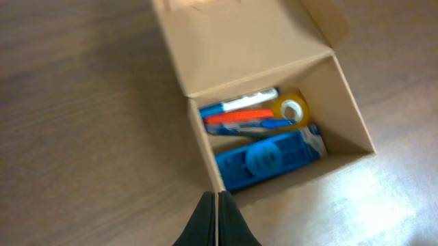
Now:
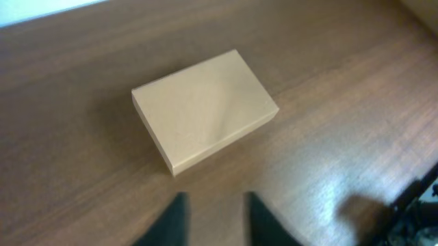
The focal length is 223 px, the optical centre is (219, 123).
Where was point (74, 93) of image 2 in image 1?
[95, 86]
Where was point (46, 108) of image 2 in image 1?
[61, 103]
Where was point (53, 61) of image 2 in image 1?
[69, 37]
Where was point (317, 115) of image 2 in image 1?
[399, 144]
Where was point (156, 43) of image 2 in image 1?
hidden
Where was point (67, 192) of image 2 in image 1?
[87, 213]
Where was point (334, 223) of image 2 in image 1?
out of view
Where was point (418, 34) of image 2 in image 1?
out of view
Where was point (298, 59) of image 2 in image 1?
[389, 57]
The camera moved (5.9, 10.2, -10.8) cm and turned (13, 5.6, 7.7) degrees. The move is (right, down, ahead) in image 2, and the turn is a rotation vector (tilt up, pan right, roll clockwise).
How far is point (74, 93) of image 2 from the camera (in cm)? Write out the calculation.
Match in image 1: (95, 86)
Lens distortion: small
Without the rotation = (95, 86) rotated by (-13, -5.6, -7.7) degrees = (65, 156)
Disparity in y = 156 - 93 = 63 px
Pixels from centre = 156 - 123 = 33 px
Depth = (focal length * move down - pixels from centre * move ahead) / disparity = (223 * 10.2 - 33 * (-10.8)) / 63 = (2274.6 - (-356.4)) / 63 = 2631 / 63 = 41.8 cm
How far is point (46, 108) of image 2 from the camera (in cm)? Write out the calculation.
Match in image 1: (61, 103)
Lens distortion: small
Without the rotation = (61, 103) rotated by (-13, -5.6, -7.7) degrees = (25, 179)
Disparity in y = 179 - 108 = 71 px
Pixels from centre = 179 - 123 = 56 px
Depth = (focal length * move down - pixels from centre * move ahead) / disparity = (223 * 10.2 - 56 * (-10.8)) / 71 = (2274.6 - (-604.8)) / 71 = 2879.4 / 71 = 40.6 cm
